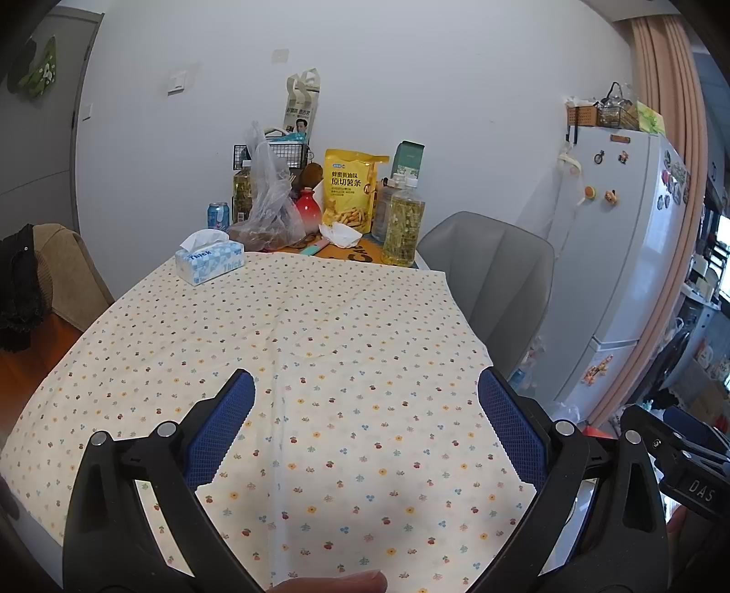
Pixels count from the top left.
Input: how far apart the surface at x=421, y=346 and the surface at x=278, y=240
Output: Around 476 mm
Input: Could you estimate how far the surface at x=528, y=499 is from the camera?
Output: Around 199 mm
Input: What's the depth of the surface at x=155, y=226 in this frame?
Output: Around 1034 mm
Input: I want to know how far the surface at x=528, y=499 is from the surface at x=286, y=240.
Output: Around 744 mm
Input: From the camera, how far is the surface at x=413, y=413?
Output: Around 310 mm
